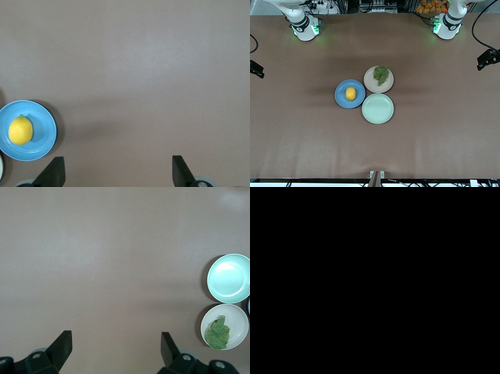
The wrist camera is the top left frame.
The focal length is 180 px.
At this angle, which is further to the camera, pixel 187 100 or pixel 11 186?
pixel 11 186

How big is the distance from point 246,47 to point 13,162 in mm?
862

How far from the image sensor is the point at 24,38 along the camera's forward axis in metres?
0.581

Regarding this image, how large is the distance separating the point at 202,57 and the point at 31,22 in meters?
0.549

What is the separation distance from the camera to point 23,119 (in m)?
0.565

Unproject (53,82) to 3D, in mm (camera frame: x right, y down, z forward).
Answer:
(-230, -35, 596)

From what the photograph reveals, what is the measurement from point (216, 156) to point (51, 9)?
72.2 centimetres

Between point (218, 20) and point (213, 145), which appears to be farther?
point (213, 145)

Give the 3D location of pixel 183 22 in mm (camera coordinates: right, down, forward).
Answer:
(185, -222, 563)

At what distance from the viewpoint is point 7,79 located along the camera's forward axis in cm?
59.8

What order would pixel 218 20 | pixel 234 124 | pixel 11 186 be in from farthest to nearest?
pixel 11 186 → pixel 234 124 → pixel 218 20

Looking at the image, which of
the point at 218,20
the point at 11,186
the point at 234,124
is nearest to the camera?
the point at 218,20

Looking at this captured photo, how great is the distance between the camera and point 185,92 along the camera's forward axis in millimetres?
588

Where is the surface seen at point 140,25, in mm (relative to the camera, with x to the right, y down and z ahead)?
(49, -214, 568)

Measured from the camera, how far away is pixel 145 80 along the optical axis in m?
0.587

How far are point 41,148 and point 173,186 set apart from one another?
1.520 feet

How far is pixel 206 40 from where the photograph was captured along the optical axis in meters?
0.567

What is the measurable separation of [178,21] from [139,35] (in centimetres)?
13.2

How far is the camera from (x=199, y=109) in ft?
1.945

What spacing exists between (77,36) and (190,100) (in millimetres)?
417

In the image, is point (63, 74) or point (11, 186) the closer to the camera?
point (63, 74)

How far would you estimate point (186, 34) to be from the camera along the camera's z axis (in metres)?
0.567

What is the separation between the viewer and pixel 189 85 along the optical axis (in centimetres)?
58.5
